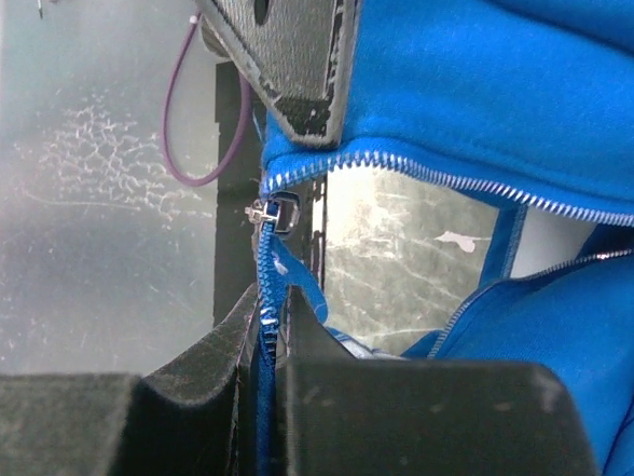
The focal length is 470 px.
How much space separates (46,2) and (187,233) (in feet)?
1.267

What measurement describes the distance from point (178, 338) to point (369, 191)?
255 mm

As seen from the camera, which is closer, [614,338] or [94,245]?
[614,338]

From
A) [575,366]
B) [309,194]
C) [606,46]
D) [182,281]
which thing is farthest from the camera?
[182,281]

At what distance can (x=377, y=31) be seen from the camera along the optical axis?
0.129m

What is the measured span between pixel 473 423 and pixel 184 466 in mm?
30

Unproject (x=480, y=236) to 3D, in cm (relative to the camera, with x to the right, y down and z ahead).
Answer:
(14.0, -0.1, 40.8)

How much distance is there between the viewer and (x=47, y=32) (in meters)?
0.591

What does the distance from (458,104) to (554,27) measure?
4.1 centimetres

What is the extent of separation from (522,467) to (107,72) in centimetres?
62.6

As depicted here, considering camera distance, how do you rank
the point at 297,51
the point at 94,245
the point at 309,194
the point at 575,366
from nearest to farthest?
1. the point at 297,51
2. the point at 575,366
3. the point at 309,194
4. the point at 94,245

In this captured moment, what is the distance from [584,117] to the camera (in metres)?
0.145

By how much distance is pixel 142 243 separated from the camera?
0.520 m

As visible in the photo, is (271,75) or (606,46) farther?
(606,46)

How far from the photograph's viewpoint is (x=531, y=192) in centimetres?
15.1

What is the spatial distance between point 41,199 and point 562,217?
582 millimetres

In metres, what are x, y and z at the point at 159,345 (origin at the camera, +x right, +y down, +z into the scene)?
(-0.173, 0.118, 0.504)

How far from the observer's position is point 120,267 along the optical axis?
529 millimetres

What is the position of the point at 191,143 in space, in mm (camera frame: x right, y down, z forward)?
(-138, -104, 507)

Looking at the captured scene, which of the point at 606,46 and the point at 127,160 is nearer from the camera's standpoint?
the point at 606,46

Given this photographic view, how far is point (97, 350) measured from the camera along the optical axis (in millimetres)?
531

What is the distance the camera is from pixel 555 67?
142mm

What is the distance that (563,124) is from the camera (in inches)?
5.67
